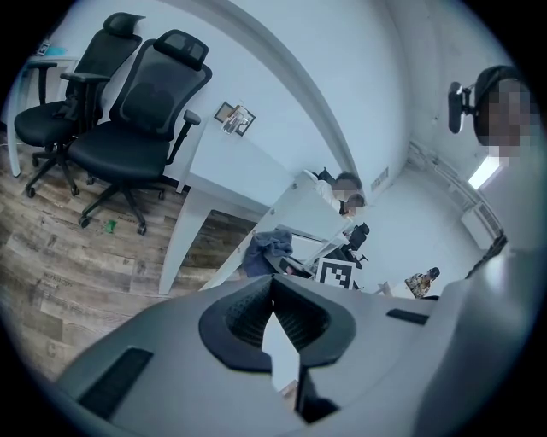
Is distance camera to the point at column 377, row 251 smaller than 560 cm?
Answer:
yep
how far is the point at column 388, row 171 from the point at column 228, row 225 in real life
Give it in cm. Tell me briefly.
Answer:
Roughly 315 cm.
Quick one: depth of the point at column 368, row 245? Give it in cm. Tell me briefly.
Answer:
Somewhere near 260 cm.
